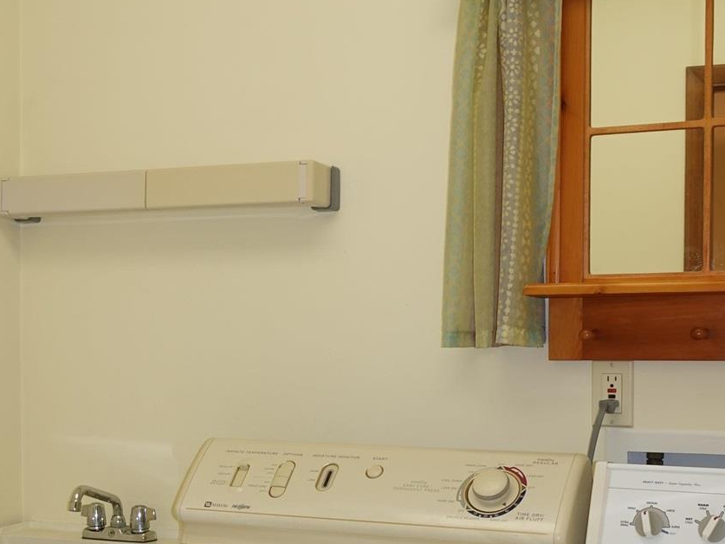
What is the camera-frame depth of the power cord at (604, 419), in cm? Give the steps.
Edge pixels: (610, 394), (593, 463)
True span parallel to the image plane ≈ 12.0 cm
Apparent span = √((610 − 593)² + (463 − 394)²) = 71 px
Focal length ≈ 1330 px
Depth = focal length × true span / apparent span = 1330 × 12.0 / 71 = 224.8 cm
